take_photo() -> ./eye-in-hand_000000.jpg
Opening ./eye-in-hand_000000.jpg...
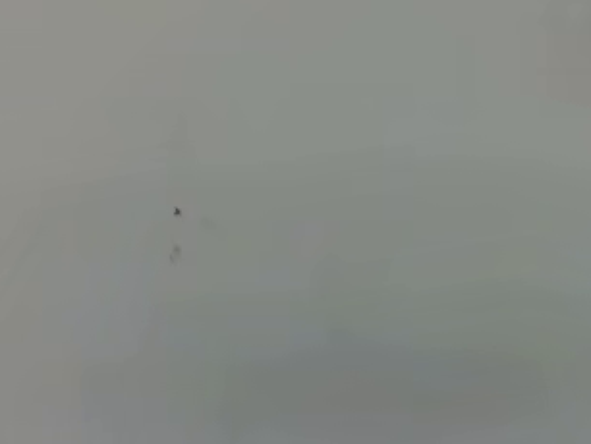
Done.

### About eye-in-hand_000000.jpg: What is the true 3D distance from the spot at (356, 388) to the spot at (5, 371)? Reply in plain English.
Around 15.6 cm.

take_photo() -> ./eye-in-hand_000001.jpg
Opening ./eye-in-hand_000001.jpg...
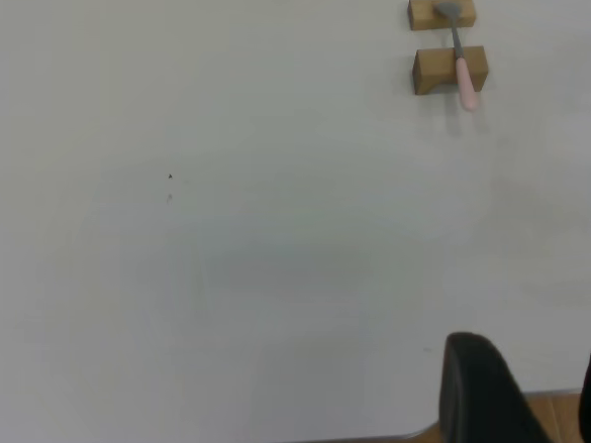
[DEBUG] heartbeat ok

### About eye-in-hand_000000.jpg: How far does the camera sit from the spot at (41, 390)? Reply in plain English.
53.1 cm.

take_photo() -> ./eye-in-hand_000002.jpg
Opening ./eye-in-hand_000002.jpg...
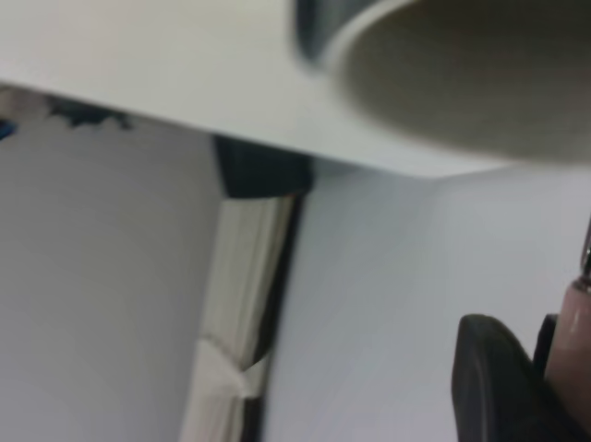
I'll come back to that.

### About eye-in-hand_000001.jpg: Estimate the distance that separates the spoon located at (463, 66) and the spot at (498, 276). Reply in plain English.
19.5 cm or so.

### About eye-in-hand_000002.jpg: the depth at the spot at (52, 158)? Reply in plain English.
Its depth is about 131.7 cm.

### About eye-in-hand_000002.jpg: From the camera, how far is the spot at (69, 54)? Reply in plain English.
Depth: 44.8 cm.

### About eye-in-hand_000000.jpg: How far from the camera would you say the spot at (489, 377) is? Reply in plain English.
Estimated at 50.7 cm.

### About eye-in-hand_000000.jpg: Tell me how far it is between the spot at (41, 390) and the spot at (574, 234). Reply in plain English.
Straight line: 24.9 cm.

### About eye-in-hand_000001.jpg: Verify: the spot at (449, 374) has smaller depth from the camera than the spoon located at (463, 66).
yes

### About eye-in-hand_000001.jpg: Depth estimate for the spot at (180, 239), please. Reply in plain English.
It's about 53.1 cm away.

